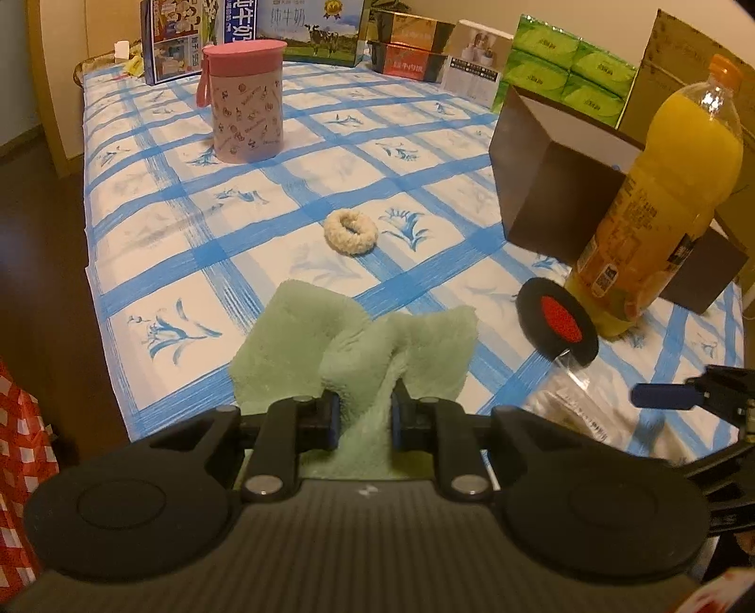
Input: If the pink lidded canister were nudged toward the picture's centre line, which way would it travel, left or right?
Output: right
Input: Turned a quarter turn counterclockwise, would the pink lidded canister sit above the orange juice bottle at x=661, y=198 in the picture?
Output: no
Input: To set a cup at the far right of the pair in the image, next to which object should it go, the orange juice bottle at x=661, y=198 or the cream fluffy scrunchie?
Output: the orange juice bottle
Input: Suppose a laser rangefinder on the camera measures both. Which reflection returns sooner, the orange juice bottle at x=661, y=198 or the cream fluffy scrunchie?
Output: the orange juice bottle
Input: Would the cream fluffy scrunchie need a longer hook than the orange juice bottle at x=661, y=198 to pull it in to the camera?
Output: yes
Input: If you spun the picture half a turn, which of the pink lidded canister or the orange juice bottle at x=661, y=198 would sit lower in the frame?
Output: the pink lidded canister
